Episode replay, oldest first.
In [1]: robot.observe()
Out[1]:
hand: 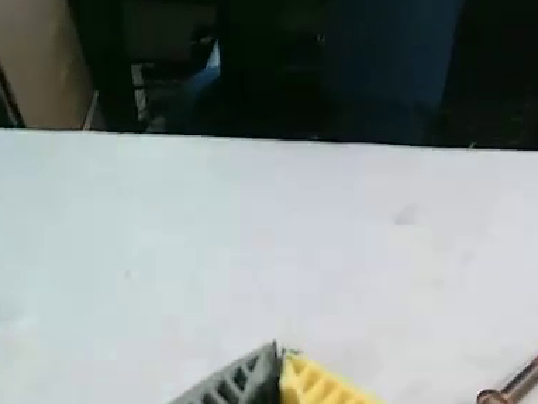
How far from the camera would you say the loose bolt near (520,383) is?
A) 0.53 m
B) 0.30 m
B) 0.30 m
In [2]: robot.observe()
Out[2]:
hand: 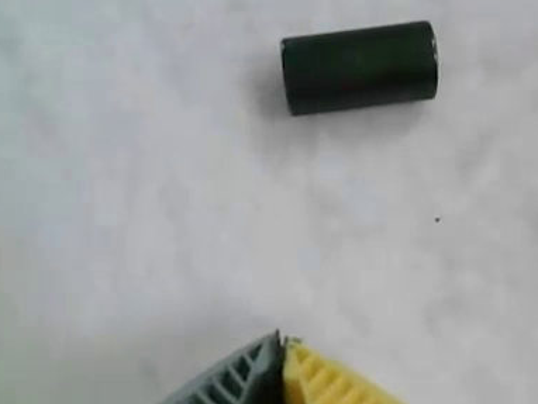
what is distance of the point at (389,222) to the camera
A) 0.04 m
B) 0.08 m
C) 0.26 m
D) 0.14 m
D) 0.14 m
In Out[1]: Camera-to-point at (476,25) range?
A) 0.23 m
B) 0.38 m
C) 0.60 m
C) 0.60 m
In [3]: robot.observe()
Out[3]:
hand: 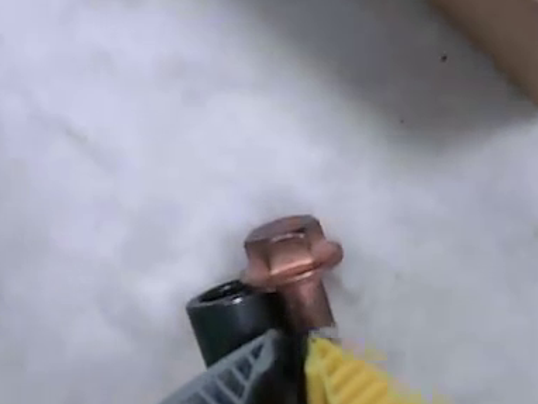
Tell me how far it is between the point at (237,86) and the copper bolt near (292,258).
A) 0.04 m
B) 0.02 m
A) 0.04 m
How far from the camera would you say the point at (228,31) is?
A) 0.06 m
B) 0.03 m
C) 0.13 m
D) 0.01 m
C) 0.13 m
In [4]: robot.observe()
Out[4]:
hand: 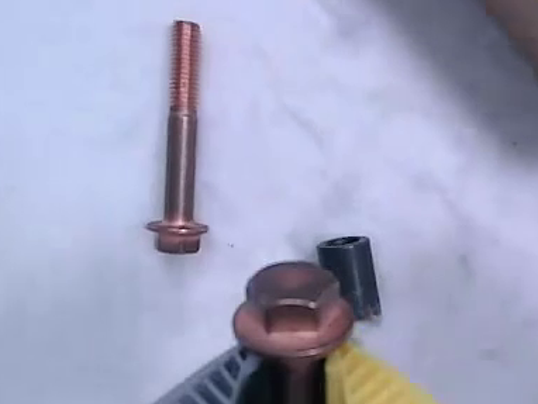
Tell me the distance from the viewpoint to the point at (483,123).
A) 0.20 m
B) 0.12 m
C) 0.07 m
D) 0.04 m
A) 0.20 m
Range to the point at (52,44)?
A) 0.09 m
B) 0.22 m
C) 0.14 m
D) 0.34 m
B) 0.22 m
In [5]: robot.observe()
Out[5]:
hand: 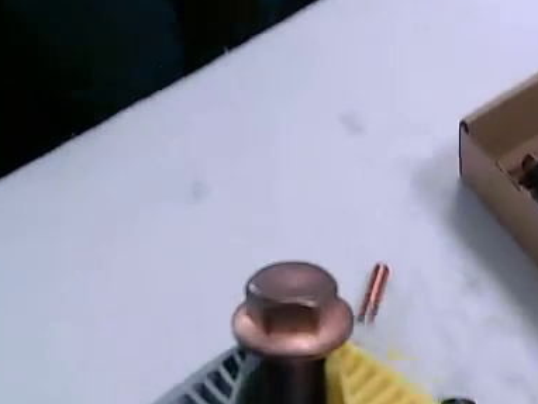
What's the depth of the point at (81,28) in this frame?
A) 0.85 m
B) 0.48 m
B) 0.48 m
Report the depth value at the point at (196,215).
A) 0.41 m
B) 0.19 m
A) 0.41 m
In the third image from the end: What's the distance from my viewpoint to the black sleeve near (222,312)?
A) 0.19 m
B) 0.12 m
B) 0.12 m
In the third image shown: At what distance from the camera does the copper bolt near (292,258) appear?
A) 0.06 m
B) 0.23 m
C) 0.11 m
C) 0.11 m
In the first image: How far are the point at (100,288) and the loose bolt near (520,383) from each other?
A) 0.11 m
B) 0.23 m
B) 0.23 m
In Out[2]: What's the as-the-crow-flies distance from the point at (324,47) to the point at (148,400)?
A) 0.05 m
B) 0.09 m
B) 0.09 m
